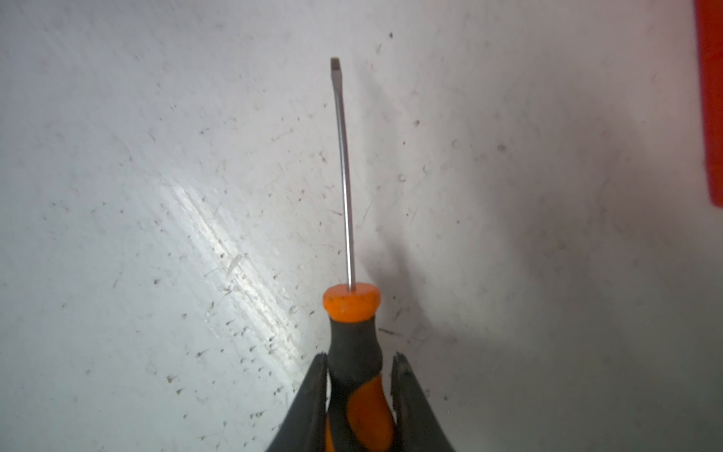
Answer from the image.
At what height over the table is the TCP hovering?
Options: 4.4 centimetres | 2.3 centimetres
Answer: 2.3 centimetres
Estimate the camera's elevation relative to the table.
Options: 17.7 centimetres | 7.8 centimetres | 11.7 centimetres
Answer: 11.7 centimetres
